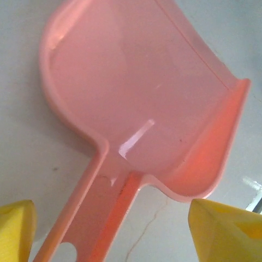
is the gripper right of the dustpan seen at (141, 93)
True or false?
False.
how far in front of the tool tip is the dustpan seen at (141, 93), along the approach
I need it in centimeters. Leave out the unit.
7.5
